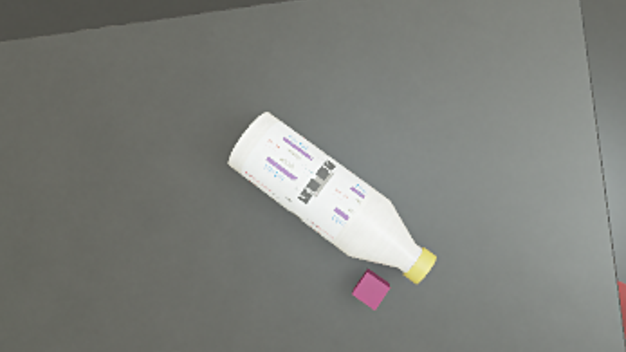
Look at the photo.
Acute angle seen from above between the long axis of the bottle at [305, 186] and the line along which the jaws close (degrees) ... 35
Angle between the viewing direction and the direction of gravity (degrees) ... 7
